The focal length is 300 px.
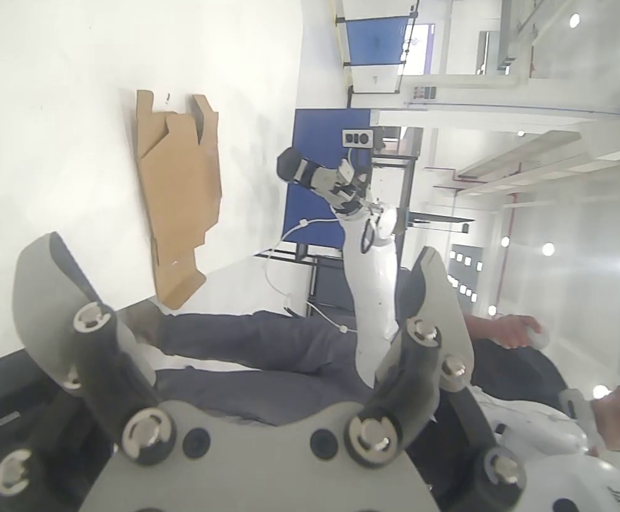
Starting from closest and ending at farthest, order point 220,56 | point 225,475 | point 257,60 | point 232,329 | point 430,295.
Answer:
point 225,475
point 430,295
point 220,56
point 257,60
point 232,329

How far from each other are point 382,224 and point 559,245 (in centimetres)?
668.5

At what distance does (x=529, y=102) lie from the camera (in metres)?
5.049

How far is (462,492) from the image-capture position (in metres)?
0.070

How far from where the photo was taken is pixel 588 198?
5320 millimetres

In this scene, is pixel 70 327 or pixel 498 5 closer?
pixel 70 327

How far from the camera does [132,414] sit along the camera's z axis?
6.1cm

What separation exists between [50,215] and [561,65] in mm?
7217

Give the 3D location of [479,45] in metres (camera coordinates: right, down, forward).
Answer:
(3.202, -3.946, 5.677)

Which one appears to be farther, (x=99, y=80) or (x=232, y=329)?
(x=232, y=329)

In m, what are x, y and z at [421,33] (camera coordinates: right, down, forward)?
(2.195, -4.315, 5.790)

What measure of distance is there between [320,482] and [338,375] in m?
0.937

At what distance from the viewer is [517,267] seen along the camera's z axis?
21.857ft

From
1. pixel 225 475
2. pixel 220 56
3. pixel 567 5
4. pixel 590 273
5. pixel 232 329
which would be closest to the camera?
pixel 225 475

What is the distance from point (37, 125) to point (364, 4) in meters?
5.079

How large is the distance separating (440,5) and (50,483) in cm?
785.7

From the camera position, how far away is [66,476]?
0.062 m

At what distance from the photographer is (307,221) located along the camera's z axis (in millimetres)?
846

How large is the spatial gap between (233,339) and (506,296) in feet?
23.593

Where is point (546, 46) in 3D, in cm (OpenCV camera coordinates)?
(417.4, -363.6, 529.1)

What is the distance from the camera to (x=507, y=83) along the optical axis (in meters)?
5.054

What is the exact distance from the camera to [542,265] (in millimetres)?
6036

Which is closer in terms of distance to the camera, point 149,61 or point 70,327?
point 70,327
